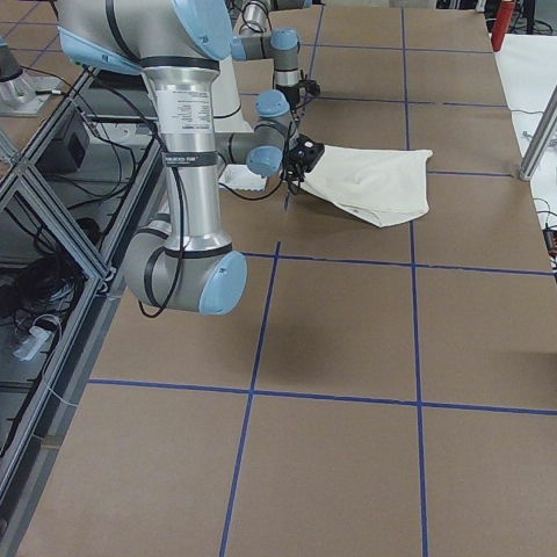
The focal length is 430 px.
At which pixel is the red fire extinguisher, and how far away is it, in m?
(499, 34), 2.065 m
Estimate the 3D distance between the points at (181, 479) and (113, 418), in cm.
22.4
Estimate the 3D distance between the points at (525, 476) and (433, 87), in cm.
146.9
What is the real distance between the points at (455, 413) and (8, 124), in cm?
188.1
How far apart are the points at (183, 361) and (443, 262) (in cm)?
75.9
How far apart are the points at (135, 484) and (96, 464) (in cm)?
10.1
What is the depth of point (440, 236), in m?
1.303
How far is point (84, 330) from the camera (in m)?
2.005
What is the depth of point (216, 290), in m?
0.708
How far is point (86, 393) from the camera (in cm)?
101.2
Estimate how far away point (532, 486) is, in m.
0.907
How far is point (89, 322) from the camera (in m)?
2.069
